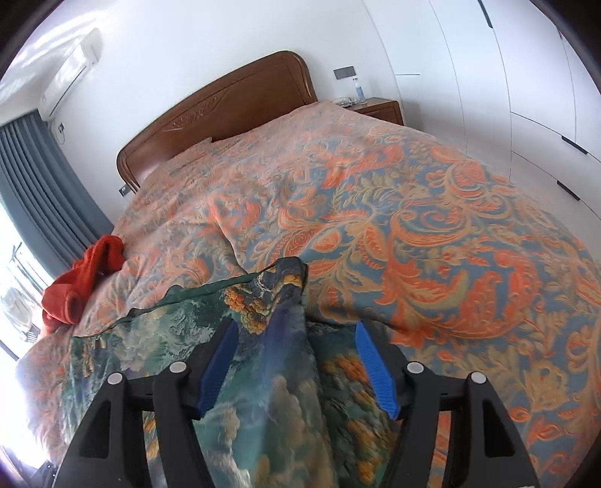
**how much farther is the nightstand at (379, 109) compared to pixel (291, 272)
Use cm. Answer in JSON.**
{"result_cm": 100.5}

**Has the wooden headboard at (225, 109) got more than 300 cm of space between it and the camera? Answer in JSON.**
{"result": false}

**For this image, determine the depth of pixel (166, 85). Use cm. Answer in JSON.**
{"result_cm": 121.7}

